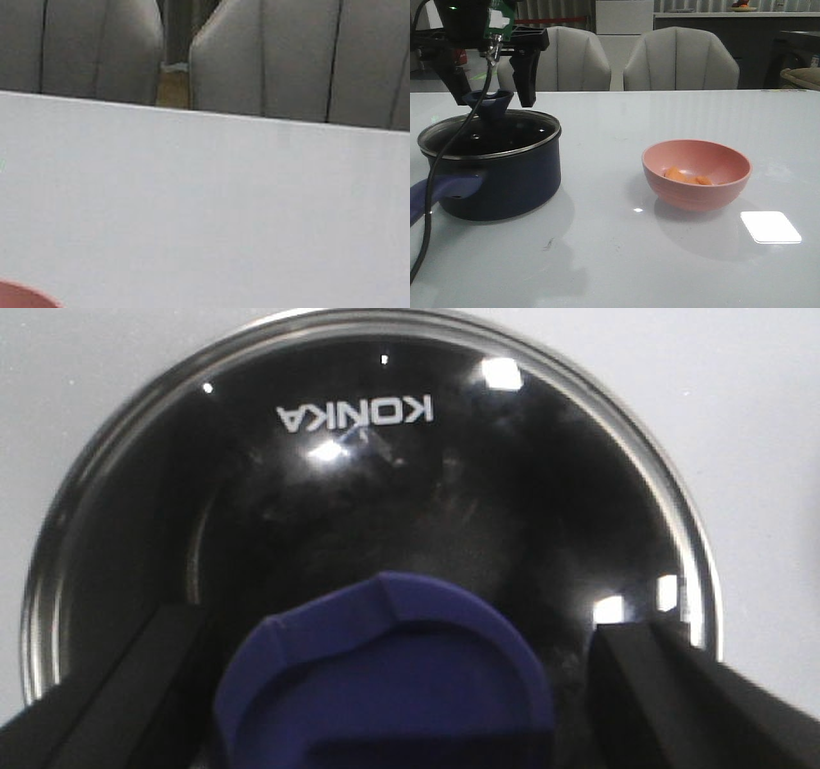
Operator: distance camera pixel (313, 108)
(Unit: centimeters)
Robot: It's roughly 134 centimeters from the lens.
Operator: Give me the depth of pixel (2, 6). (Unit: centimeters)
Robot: Around 143 centimeters.
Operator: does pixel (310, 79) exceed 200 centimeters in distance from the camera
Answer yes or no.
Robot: no
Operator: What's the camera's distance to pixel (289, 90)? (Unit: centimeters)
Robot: It's 134 centimeters away.
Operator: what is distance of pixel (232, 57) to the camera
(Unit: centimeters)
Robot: 128 centimeters.
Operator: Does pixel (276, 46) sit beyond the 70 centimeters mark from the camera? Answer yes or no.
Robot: yes
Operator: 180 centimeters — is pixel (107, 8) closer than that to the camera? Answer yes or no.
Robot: yes
